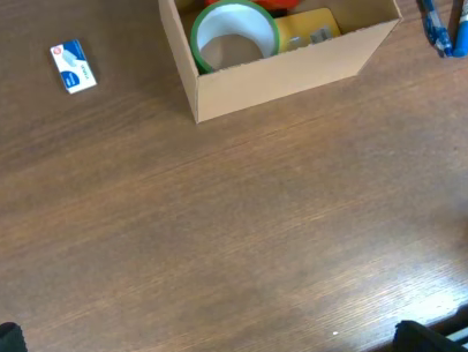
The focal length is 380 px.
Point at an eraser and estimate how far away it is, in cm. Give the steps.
Pixel: (78, 80)
Endpoints: (63, 42), (82, 88)
Size in pixels = √((82 - 63)² + (88 - 42)²) = 50 px
True size ≈ 5.5 cm
Distance from the camera = focal length · true size / size in pixels = 380 · 5.5 / 50 = 41.8 cm
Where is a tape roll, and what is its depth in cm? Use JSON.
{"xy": [244, 24], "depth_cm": 40.0}
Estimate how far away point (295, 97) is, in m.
0.417
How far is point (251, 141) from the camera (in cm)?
40.7
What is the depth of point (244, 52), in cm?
41.8
